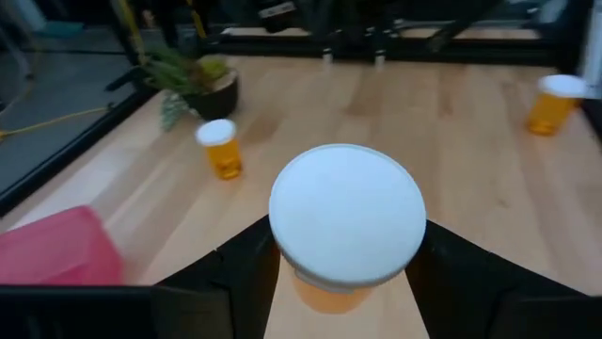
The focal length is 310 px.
Order the pill bottle seen at (x=346, y=224) and the surface at (x=546, y=119) by distance to the camera: which is closest? the pill bottle seen at (x=346, y=224)
How far is the pill bottle seen at (x=346, y=224) from the surface at (x=29, y=290), in centimetres? 6.1 cm
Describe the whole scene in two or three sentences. A gripper's dark fingers are around an orange bottle with a white lid, seen from above over a light wooden tabletop. Two more orange bottles with white lids stand farther back on the table, along with a plant in a dark pot. A bright pink object sits at the left edge, and dark bars run along the edges of the table.
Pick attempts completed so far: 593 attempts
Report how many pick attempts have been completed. 593 attempts
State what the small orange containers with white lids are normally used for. Holding pills or medicine
Depth reading at the surface at (x=538, y=213), in centimetres? 31.2 cm
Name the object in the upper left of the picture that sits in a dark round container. A potted plant
Give me the range from the camera to the surface at (x=11, y=110). I need it in centimetres. 236.1 cm
